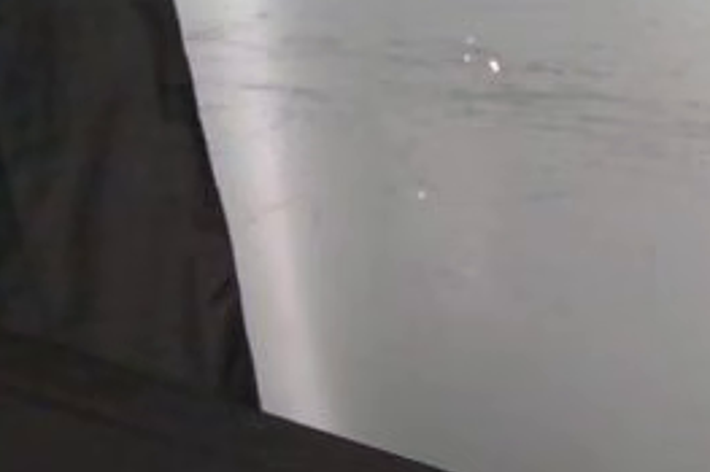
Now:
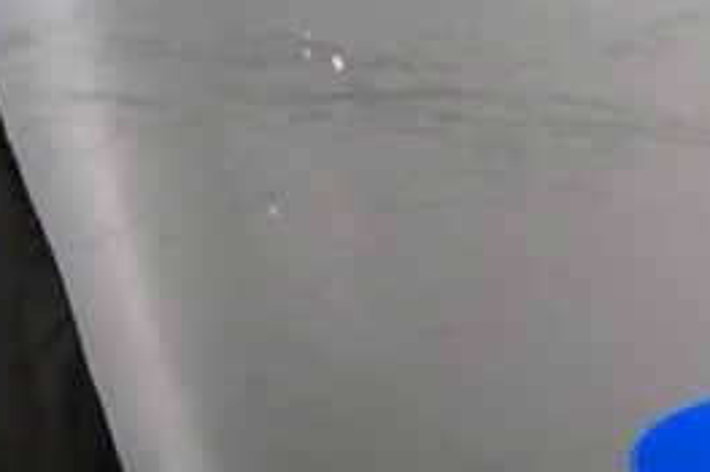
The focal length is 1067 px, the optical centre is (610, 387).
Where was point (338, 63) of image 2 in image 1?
[494, 66]
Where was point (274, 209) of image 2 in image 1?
[421, 192]
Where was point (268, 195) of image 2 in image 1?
[418, 180]
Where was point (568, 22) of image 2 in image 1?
[704, 39]
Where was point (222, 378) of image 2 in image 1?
[356, 344]
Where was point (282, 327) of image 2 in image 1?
[417, 299]
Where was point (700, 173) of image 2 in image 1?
out of view
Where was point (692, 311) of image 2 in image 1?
out of view
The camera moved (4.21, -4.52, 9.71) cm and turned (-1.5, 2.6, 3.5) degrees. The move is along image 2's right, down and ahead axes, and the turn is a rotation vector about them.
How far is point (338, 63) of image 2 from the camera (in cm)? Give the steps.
Same point in image 1: (494, 66)
Lens distortion: small
Corrected for the turn = (494, 66) rotated by (1.5, -2.6, -3.5) degrees = (423, 42)
Disparity in x = 423 - 338 = 85 px
Pixels from centre = 423 - 610 = -187 px
Depth = (focal length * move right - pixels from centre * move ahead) / disparity = (1067 * 4.21 - (-187) * 9.71) / 85 = (4492.07 - (-1815.77)) / 85 = 6307.84 / 85 = 74.2 cm
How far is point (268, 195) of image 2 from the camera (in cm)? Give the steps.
Same point in image 1: (418, 180)
Lens distortion: small
Corrected for the turn = (418, 180) rotated by (1.5, -2.6, -3.5) degrees = (353, 163)
Disparity in x = 353 - 268 = 85 px
Pixels from centre = 353 - 610 = -257 px
Depth = (focal length * move right - pixels from centre * move ahead) / disparity = (1067 * 4.21 - (-257) * 9.71) / 85 = (4492.07 - (-2495.47)) / 85 = 6987.54 / 85 = 82.2 cm
